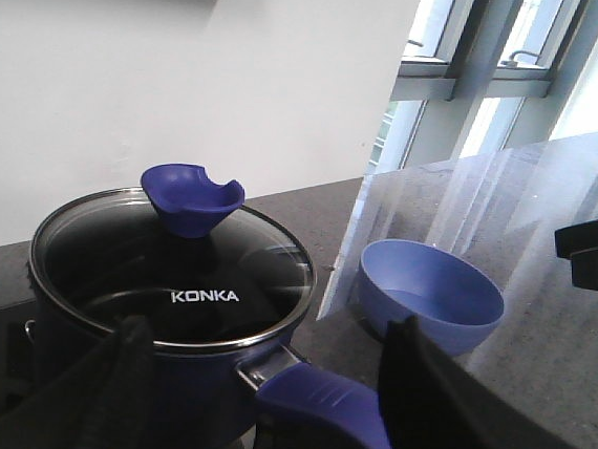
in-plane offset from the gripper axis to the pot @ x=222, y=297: 2 centimetres to the left, 7 centimetres down
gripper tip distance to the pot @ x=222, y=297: 16 centimetres
